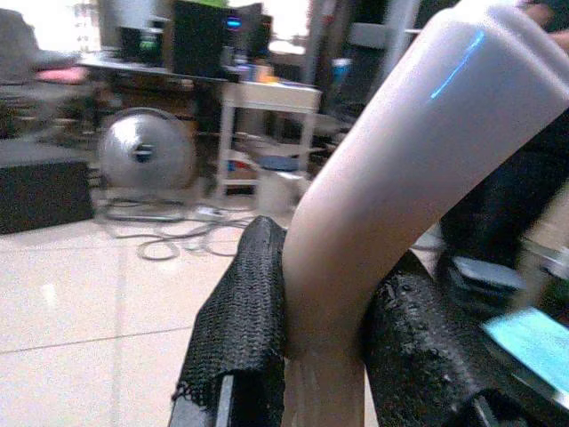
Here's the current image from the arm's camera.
The point at [333, 179] appears at a camera distance of 6.6 cm.
The point at [414, 153] appears at a camera distance of 6.0 cm.
The point at [111, 406] appears at a camera distance of 86.4 cm.
